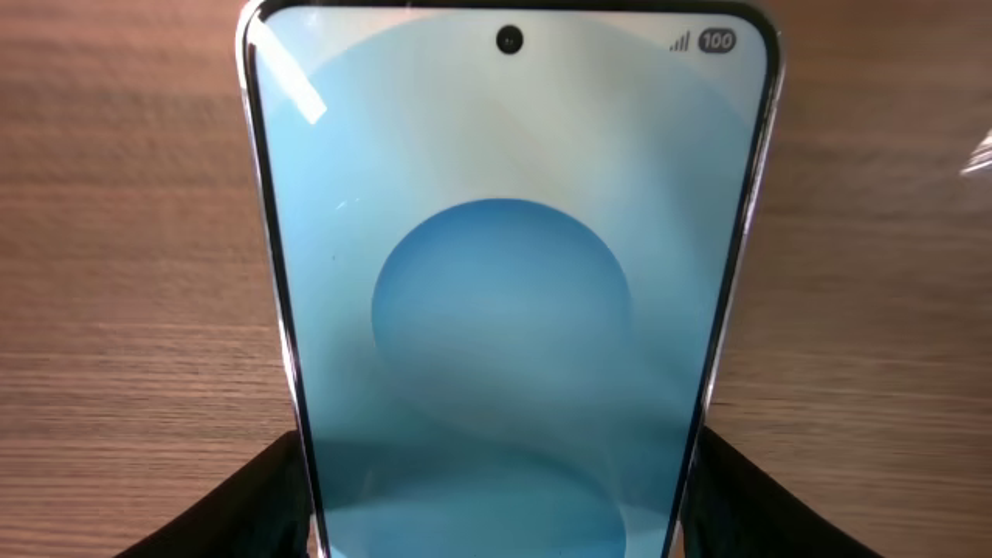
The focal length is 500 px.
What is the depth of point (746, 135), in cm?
6.8
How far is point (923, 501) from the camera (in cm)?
13.1
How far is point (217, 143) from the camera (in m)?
0.095
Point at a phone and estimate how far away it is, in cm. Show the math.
Pixel: (512, 144)
Edges: (275, 279), (732, 279)
Size in pixels = 732 - 275 = 457 px
Real size ≈ 6.9 cm
Distance = focal length × real size / size in pixels = 500 × 6.9 / 457 = 7.5 cm
